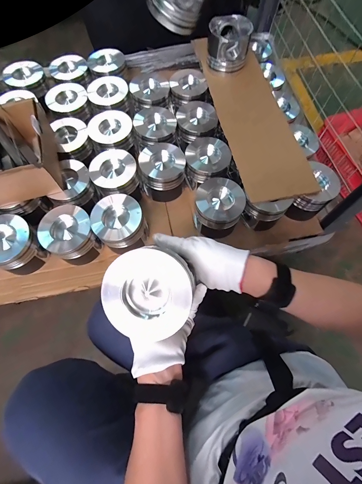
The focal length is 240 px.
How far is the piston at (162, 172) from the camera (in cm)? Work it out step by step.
Opposite edges: (161, 142), (161, 202)
Real size ≈ 15.4 cm
Size in the image = 202 − 142 = 60 px
Depth = focal length × real size ÷ size in the image = 240 × 15.4 ÷ 60 = 61.6 cm
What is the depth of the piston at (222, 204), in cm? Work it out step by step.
Opposite edges: (219, 177), (219, 238)
Real size ≈ 14.6 cm
Size in the image = 238 − 177 = 61 px
Depth = focal length × real size ÷ size in the image = 240 × 14.6 ÷ 61 = 57.4 cm
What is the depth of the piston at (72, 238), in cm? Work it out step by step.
Opposite edges: (38, 240), (100, 241)
Real size ≈ 14.2 cm
Size in the image = √((100 − 38)² + (241 − 240)²) = 62 px
Depth = focal length × real size ÷ size in the image = 240 × 14.2 ÷ 62 = 55.0 cm
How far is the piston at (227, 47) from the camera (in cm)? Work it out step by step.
Opposite edges: (231, 14), (231, 72)
Real size ≈ 16.0 cm
Size in the image = 72 − 14 = 58 px
Depth = focal length × real size ÷ size in the image = 240 × 16.0 ÷ 58 = 66.2 cm
